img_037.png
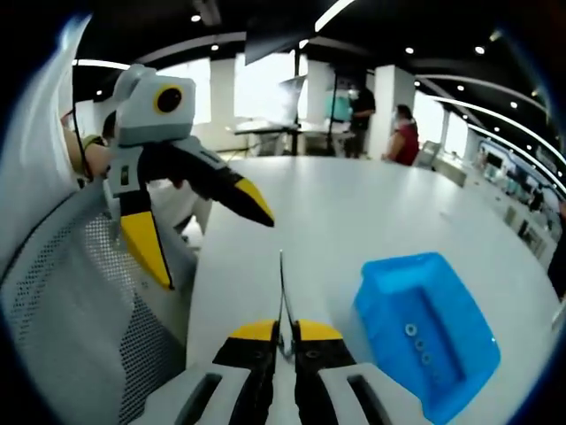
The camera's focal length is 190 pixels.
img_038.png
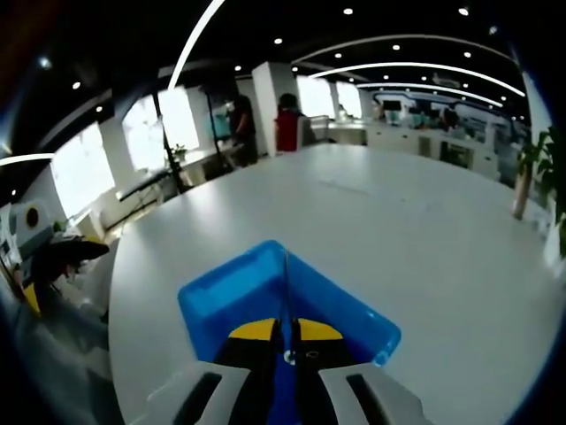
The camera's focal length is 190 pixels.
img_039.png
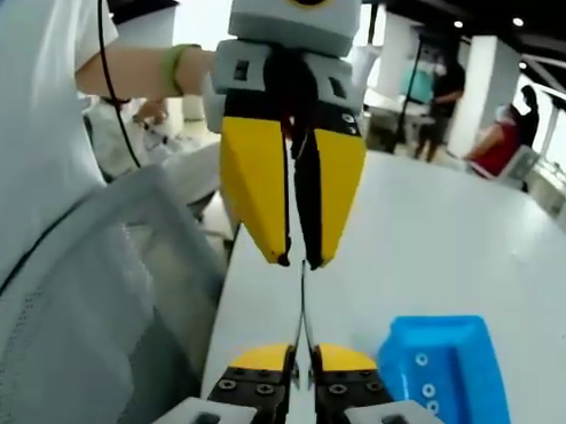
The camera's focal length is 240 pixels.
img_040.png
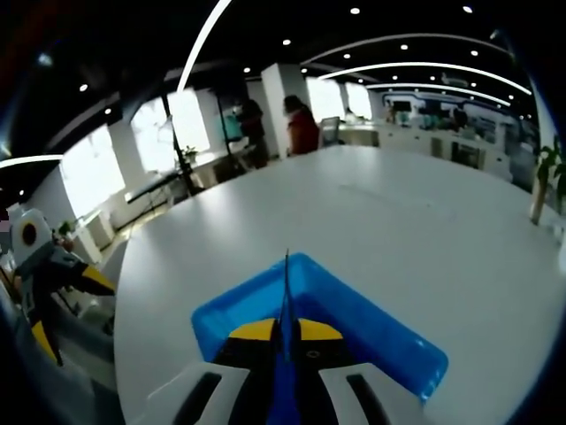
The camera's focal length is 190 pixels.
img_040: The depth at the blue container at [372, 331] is 4.8 inches.
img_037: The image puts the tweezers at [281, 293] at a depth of 7.8 inches.
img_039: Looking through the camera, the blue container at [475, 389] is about 5.4 inches away.
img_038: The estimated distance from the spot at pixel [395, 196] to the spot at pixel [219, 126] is 75.2 inches.
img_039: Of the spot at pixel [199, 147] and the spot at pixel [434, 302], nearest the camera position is the spot at pixel [434, 302].
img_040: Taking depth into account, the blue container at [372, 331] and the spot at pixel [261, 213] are 12.9 inches apart.
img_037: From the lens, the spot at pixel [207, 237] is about 10.7 inches away.
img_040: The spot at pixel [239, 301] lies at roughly 6.2 inches from the camera.
